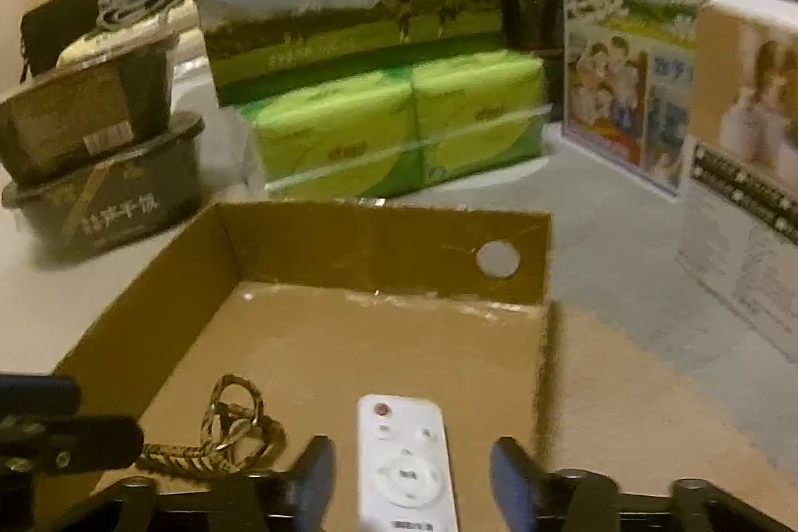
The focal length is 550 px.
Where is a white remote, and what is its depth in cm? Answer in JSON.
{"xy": [411, 493], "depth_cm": 21.4}
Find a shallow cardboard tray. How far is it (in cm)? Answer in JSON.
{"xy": [385, 243], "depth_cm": 31.9}
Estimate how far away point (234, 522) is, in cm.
7.8
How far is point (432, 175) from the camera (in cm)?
45.1
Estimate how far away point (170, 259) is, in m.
0.29
